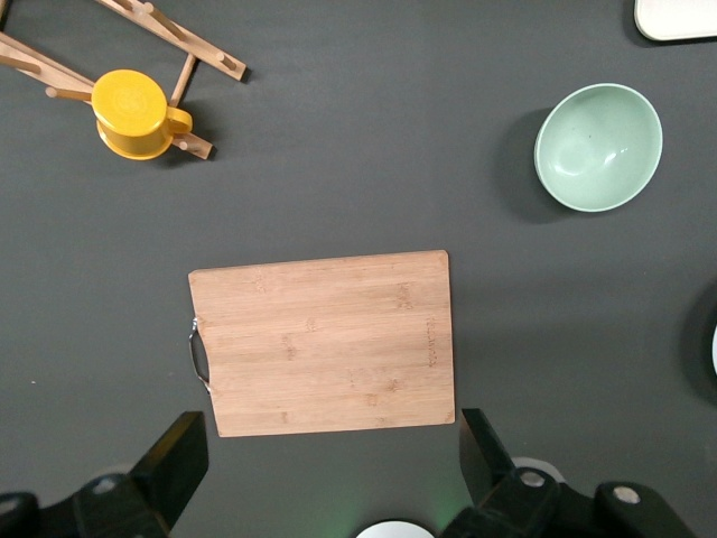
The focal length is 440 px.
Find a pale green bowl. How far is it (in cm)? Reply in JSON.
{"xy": [598, 145], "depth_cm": 50.4}
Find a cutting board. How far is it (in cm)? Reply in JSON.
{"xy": [337, 344], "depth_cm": 56.8}
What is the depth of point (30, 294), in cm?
57.6
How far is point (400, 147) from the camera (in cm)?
52.3
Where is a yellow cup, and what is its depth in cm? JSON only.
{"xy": [138, 126], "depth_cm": 42.3}
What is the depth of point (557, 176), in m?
0.509
